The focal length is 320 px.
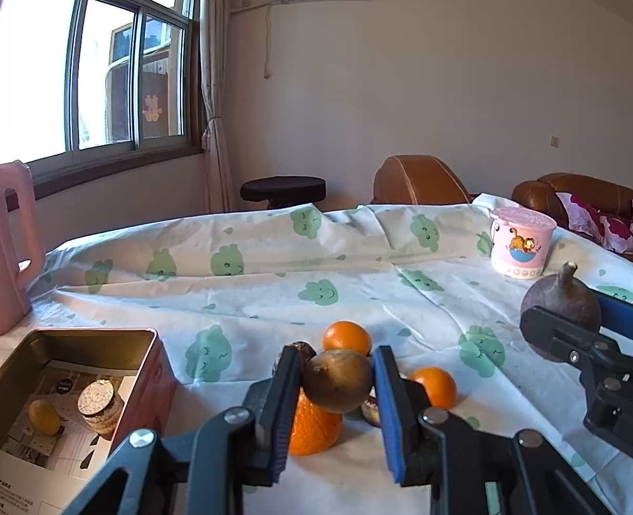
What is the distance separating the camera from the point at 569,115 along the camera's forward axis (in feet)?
6.427

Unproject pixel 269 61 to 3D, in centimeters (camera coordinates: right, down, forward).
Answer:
(-39.7, -157.8, 220.1)

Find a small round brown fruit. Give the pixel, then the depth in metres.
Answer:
[338, 380], 0.105 metres

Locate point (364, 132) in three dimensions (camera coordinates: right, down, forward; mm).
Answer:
(363, -982, 2341)

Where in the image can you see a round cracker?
(97,394)

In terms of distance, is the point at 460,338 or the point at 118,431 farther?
the point at 460,338

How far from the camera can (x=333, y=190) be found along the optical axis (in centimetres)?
253.4

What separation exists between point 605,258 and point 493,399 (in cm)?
34.0

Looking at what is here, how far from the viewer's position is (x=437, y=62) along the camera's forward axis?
204.0 cm

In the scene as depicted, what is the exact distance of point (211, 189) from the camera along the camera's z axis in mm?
2272

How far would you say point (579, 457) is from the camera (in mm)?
123

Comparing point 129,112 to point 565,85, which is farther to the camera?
point 565,85

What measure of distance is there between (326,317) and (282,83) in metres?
2.452

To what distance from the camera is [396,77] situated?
7.032 ft

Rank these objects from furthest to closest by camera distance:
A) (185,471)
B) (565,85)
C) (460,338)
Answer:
(565,85), (460,338), (185,471)

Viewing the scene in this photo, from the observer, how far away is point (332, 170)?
2.477 meters

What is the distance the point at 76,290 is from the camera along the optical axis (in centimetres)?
33.8

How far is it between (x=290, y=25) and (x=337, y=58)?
49.8cm

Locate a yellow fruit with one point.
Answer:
[44, 416]

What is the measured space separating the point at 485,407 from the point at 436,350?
7.5cm
